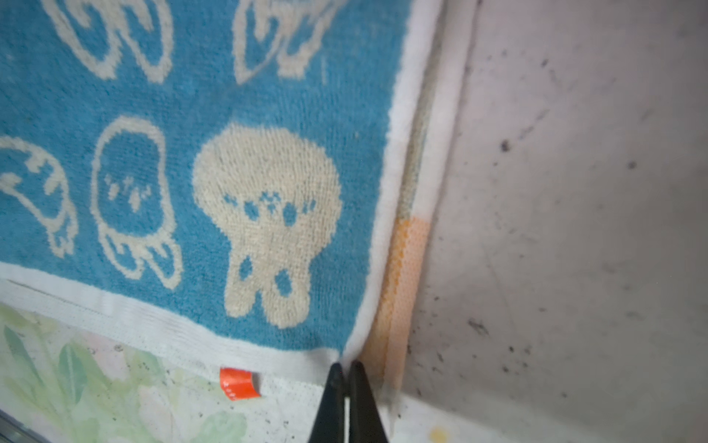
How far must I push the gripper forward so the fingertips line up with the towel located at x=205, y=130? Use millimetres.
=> approx. 28 millimetres
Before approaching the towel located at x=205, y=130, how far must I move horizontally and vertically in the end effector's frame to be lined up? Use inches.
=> left by 1.8 inches / up by 3.1 inches
